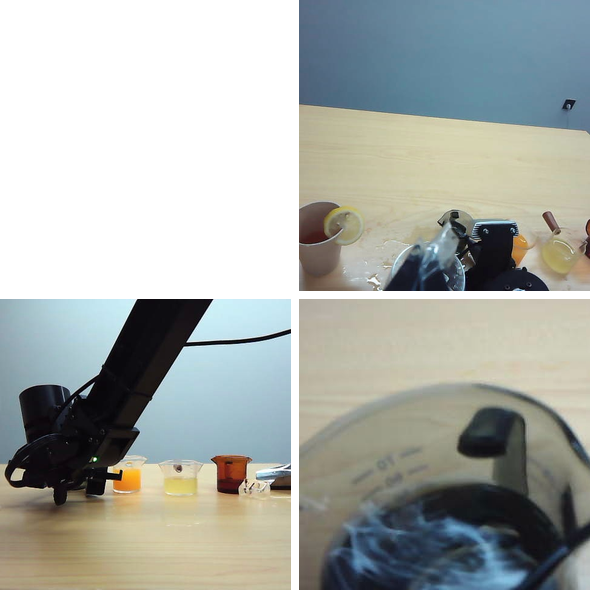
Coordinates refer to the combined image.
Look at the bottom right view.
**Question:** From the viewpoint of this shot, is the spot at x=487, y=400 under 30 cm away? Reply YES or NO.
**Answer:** YES

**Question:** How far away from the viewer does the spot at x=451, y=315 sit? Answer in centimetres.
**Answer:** 26.7

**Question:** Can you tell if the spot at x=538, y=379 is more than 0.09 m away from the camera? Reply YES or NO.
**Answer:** YES

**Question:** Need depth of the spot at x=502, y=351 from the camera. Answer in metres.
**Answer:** 0.224

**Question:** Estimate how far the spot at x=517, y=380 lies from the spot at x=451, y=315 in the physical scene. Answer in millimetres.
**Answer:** 84

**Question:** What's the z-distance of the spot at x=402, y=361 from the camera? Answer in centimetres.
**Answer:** 23.8

